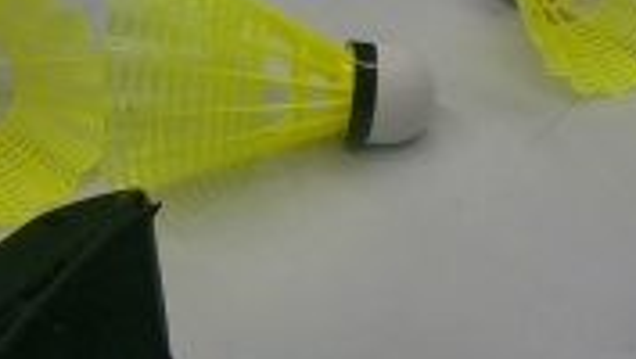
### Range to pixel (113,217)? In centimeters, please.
8.4

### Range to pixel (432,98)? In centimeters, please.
20.8

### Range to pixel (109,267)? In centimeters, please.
8.0

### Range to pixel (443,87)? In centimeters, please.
23.2

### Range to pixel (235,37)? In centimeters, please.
19.4

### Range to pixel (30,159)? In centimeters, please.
22.2

